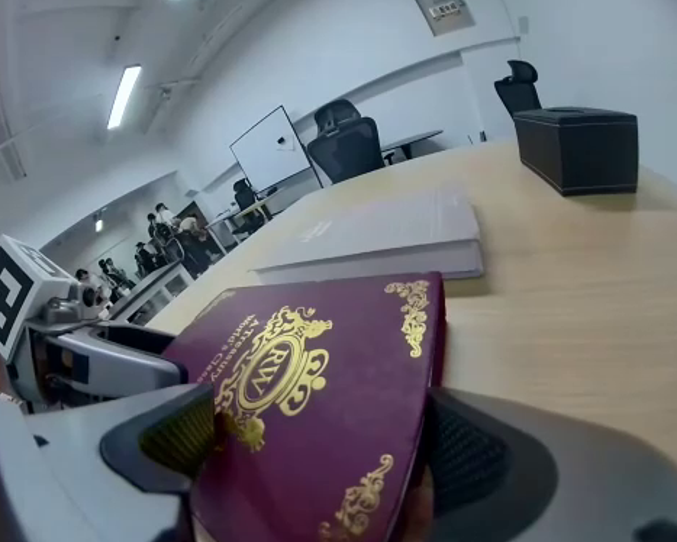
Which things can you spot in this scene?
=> Two books, a black box, a table, office chairs, a whiteboard, gripper jaws, people, ceiling lights
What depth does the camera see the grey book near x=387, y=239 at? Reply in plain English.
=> Looks like 20.2 cm.
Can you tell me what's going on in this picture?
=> A gripper is holding a maroon book with gold decoration above a light wooden table in an office, with another book and a black box on the table and people in the background.
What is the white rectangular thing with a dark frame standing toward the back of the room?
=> A whiteboard
